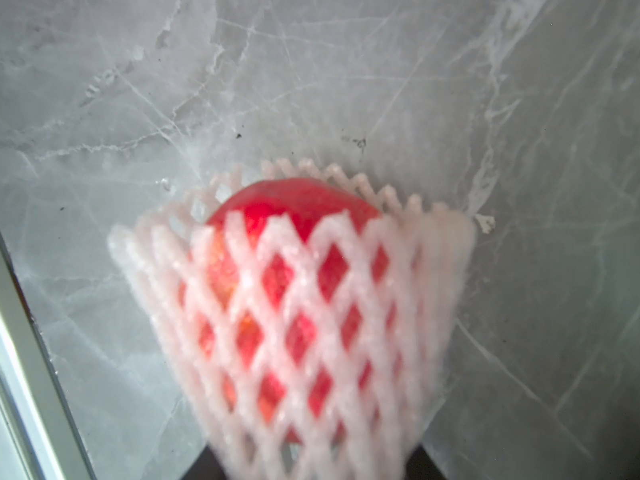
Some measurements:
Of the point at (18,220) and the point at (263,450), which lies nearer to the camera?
point at (263,450)
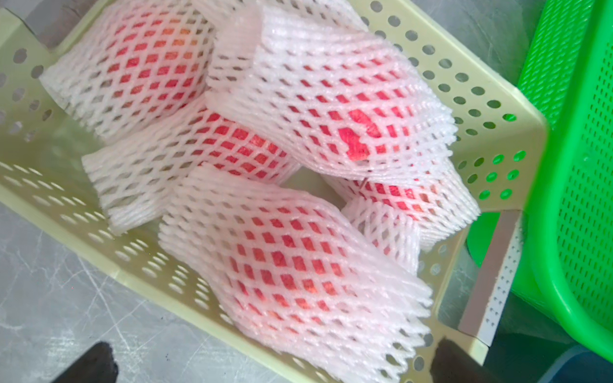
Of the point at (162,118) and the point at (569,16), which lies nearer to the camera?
point at (162,118)
